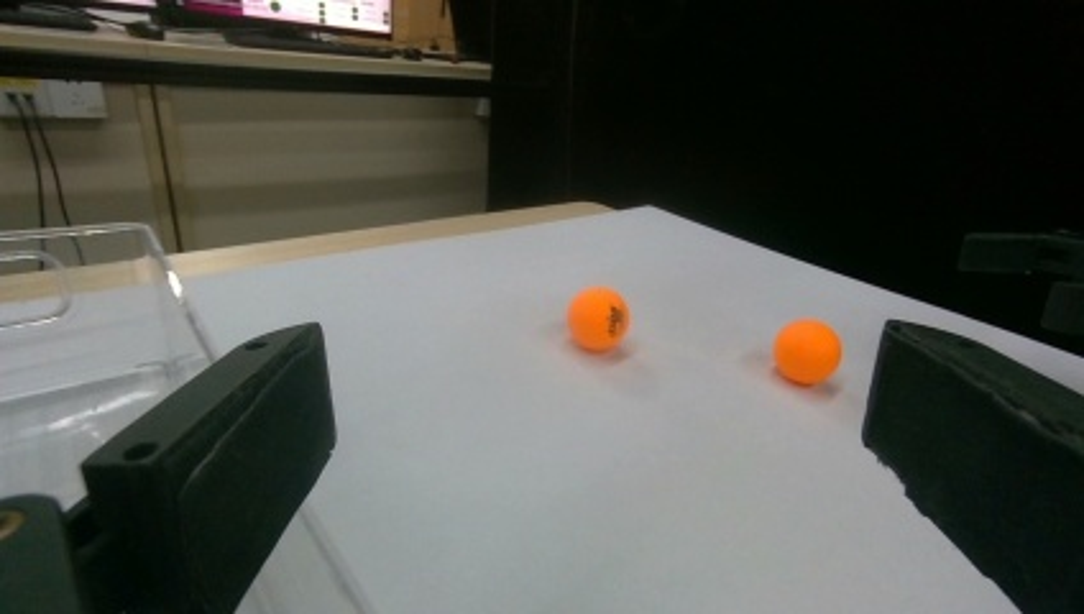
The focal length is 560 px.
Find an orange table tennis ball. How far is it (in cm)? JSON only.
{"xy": [596, 308], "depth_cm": 34.2}
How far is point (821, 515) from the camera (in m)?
0.25
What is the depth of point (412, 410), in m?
0.28
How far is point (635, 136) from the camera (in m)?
1.29
